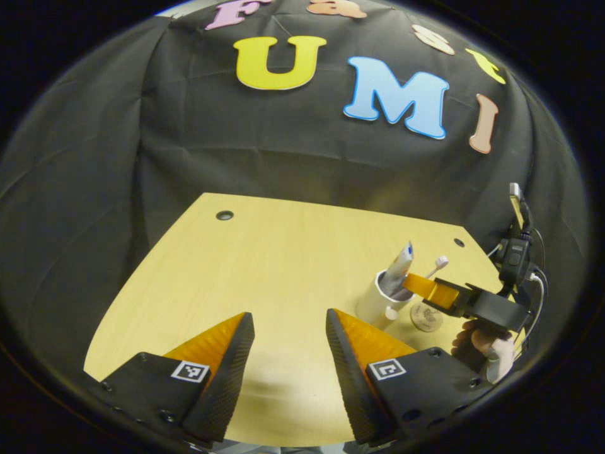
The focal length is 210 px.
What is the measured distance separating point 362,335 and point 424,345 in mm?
344

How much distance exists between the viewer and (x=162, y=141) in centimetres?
64.8

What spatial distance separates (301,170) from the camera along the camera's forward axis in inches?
29.21

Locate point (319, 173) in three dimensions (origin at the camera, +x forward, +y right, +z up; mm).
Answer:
(743, 66, 232)

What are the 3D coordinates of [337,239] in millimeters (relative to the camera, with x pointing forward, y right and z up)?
(587, 104, -41)

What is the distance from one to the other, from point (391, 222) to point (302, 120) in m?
0.55

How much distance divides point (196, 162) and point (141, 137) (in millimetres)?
337

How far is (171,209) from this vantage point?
2.712 feet

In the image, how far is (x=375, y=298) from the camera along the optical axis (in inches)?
12.21

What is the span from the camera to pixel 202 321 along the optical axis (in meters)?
0.30

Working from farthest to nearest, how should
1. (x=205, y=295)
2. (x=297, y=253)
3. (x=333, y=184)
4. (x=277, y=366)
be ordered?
(x=333, y=184) > (x=297, y=253) > (x=205, y=295) > (x=277, y=366)

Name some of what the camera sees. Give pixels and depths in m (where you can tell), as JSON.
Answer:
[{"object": "round cork coaster", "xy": [426, 317], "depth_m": 0.339}, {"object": "white cylindrical cup", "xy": [379, 302], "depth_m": 0.301}, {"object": "white-headed toothbrush", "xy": [438, 263]}, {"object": "pale wooden desktop", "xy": [263, 265], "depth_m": 0.453}, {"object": "white toothpaste tube", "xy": [399, 268], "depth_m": 0.294}]

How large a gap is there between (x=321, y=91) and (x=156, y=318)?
34.28 inches

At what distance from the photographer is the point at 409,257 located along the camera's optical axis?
0.925 feet

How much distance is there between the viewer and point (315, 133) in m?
0.65

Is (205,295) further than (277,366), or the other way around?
(205,295)

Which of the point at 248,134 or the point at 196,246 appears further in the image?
the point at 248,134

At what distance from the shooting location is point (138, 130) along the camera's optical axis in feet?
1.80
